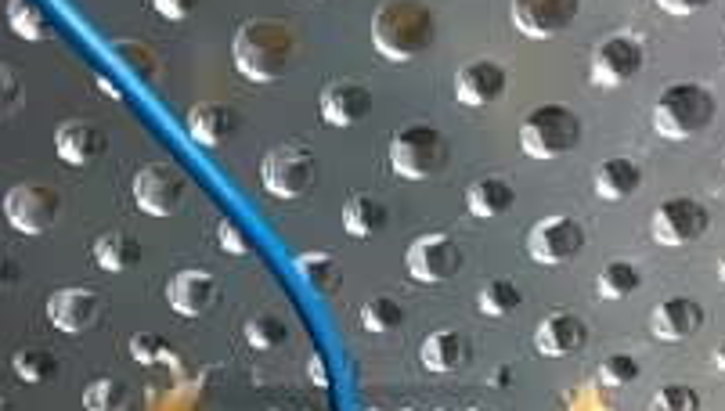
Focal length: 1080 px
Camera distance of the spot at pixel (463, 95)? Reply in plain English.
Answer: 16.3 cm.
Tell me the distance between the camera and the spot at pixel (477, 19). Reply in plain English.
Answer: Approximately 15.6 cm.
Please report the distance between the lens and the spot at pixel (366, 311). Reply in plain English.
Answer: 18.4 cm or so.
Give me the range from the camera to the spot at pixel (416, 70). Reply in plain English.
Answer: Looks like 16.0 cm.
Less than 10 cm from the camera: is that where the spot at pixel (539, 272) is?
Answer: no
Compute the depth of the spot at pixel (290, 340) in camera coordinates. Reply in plain English.
Answer: Maybe 18.5 cm.
So is the spot at pixel (445, 63) further from the camera than 12 cm, would you say?
Answer: yes
